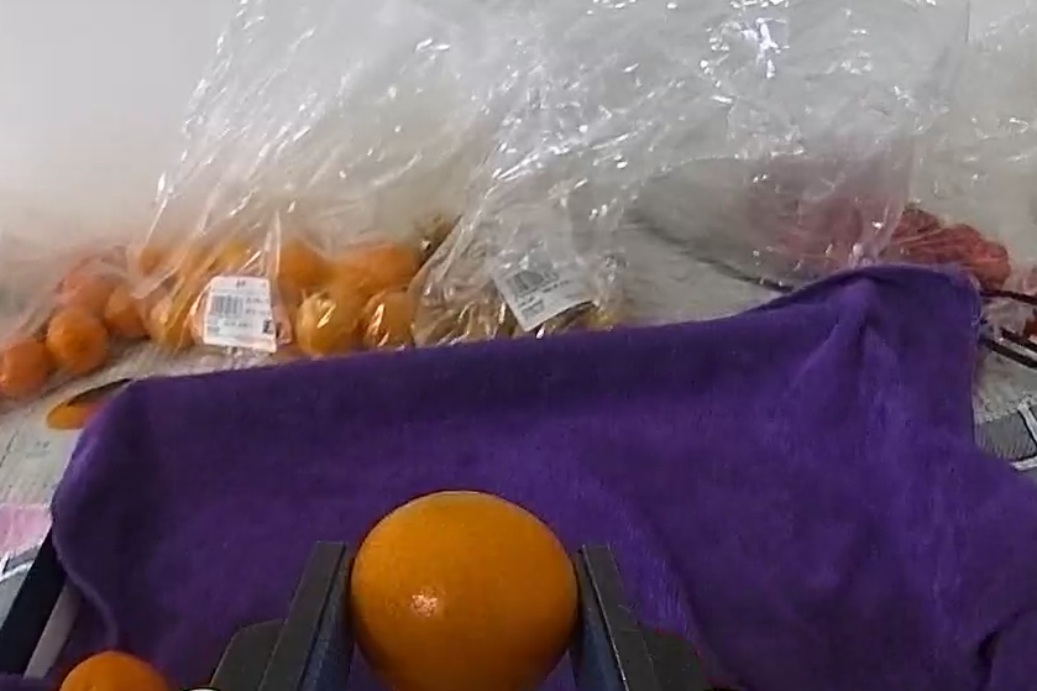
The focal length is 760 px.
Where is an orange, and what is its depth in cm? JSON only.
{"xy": [464, 601], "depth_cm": 9.8}
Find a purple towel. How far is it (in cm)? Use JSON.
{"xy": [696, 471], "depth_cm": 27.3}
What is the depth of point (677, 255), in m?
0.324
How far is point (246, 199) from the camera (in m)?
0.379
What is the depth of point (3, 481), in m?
0.343
